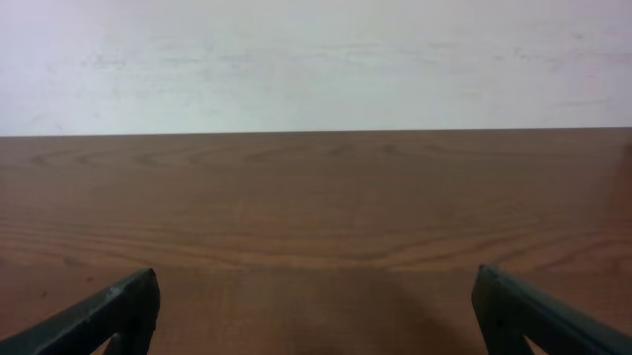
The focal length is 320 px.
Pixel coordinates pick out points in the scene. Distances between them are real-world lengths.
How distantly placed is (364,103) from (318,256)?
333 mm

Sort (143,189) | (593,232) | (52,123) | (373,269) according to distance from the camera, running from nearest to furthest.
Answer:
(373,269) → (593,232) → (143,189) → (52,123)

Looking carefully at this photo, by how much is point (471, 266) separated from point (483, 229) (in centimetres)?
6.6

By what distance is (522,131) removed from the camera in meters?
0.580

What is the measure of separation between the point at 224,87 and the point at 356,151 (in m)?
0.263

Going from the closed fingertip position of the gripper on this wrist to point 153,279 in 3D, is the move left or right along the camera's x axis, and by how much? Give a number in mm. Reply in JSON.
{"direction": "left", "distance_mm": 47}

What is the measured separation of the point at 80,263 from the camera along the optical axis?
0.337m

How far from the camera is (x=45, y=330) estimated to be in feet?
0.198

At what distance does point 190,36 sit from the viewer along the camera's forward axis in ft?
1.754

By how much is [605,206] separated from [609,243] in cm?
7.8

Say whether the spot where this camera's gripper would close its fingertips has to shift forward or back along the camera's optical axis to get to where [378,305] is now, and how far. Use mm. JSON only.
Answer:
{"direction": "forward", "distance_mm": 187}

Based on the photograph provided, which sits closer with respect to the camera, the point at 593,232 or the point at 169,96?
the point at 593,232

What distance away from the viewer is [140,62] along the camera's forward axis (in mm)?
562

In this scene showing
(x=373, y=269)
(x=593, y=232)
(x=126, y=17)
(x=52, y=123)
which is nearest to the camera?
(x=373, y=269)

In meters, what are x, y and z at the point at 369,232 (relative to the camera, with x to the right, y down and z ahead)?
(0.064, 0.064, 0.364)

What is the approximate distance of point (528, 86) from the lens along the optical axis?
21.44 inches

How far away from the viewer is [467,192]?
423 millimetres

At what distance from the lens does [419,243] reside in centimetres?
34.6

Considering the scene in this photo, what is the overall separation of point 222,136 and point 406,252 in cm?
41.2

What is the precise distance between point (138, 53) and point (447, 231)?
0.568 metres

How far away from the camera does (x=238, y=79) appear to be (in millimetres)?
565

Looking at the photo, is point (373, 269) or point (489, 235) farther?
point (489, 235)

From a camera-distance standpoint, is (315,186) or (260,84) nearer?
(315,186)

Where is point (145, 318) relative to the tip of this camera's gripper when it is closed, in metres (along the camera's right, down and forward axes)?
(-0.046, 0.005, -0.007)

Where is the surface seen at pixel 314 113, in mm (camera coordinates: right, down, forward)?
(3, -114, 587)

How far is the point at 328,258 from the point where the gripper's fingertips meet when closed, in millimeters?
242

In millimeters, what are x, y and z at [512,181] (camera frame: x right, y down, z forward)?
(275, 8, 440)
